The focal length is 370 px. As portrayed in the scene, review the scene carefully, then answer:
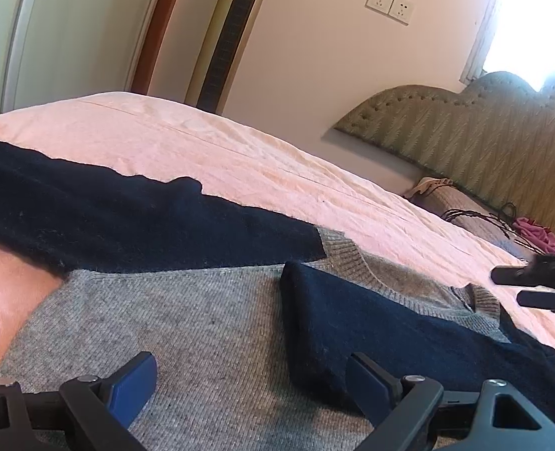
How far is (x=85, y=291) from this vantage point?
15.5 cm

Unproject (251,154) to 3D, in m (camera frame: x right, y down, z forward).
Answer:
(-0.033, -0.093, 0.482)

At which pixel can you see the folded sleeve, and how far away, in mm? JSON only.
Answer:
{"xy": [322, 316], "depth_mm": 185}

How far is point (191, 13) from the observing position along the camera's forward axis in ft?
4.015

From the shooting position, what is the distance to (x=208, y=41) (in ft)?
3.471

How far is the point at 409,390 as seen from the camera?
9.8cm

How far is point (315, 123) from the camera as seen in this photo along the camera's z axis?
1338 millimetres

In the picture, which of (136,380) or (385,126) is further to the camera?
(385,126)

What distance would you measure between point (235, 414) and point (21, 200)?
7.19 inches

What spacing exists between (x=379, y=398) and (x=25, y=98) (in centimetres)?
89.7

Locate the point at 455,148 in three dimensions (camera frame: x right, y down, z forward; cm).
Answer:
(67.8, -30.5, 130.3)

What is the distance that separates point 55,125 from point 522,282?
0.450 m

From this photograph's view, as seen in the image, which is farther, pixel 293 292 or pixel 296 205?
pixel 296 205

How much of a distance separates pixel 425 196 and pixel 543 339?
3.043ft

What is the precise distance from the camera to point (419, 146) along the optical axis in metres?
1.313

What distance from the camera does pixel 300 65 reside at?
1.260m

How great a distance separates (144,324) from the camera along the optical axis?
15.7 centimetres

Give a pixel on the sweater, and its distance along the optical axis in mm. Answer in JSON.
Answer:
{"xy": [207, 336], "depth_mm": 168}
